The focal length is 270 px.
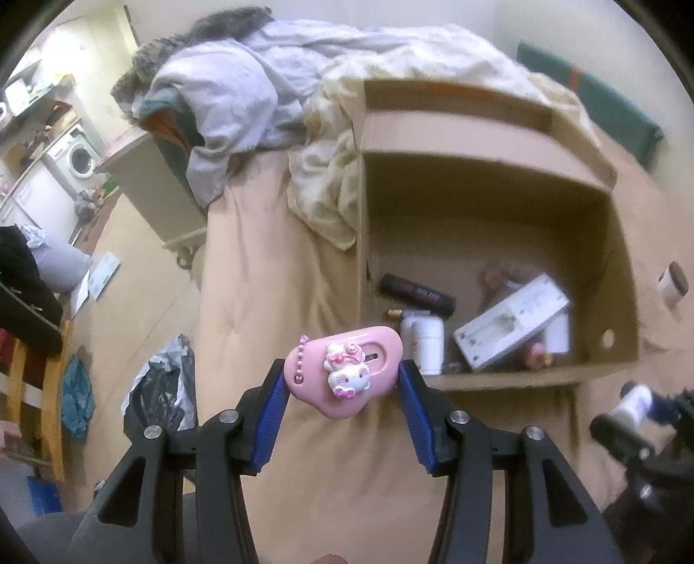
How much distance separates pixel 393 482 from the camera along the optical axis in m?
0.19

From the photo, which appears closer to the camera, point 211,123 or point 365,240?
point 365,240

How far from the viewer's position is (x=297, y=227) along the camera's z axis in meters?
0.34

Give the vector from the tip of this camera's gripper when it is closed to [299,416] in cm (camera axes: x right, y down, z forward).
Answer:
(-4.1, 7.9, 10.1)

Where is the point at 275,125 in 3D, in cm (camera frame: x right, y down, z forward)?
(-13.8, -33.9, 44.4)

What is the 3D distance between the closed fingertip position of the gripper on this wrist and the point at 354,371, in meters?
0.04

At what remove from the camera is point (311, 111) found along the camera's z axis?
0.35 meters

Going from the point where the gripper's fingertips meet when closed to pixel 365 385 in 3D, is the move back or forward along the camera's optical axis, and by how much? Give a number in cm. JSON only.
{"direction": "back", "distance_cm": 3.3}

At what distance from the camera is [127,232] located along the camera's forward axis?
3.841 feet

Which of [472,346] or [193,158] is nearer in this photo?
[472,346]

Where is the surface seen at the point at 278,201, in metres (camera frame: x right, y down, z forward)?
(-0.099, -0.140, 0.376)

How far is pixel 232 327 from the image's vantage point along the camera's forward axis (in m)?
0.29

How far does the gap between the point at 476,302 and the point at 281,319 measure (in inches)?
8.22

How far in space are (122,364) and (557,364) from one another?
4.228ft

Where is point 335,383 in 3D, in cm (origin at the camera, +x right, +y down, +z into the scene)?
(-0.3, 3.2, 9.4)

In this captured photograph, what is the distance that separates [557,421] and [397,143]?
318 millimetres

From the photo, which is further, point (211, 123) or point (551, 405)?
point (211, 123)

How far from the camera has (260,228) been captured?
13.89 inches

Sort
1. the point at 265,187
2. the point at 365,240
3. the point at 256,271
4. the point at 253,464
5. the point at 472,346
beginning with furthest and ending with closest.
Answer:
1. the point at 265,187
2. the point at 256,271
3. the point at 472,346
4. the point at 365,240
5. the point at 253,464

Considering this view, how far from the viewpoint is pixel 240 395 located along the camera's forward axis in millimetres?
247

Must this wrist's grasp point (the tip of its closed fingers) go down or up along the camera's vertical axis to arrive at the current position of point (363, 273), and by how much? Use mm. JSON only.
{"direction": "up", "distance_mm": 50}

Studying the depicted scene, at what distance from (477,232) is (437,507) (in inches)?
11.40

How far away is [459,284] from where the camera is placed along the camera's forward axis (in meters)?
0.26

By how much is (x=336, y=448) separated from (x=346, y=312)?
13.8 centimetres

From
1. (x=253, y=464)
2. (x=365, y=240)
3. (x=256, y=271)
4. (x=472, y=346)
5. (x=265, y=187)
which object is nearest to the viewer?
(x=253, y=464)

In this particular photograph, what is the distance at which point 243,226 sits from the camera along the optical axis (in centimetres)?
36.1

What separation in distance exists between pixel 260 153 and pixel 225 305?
0.33 metres
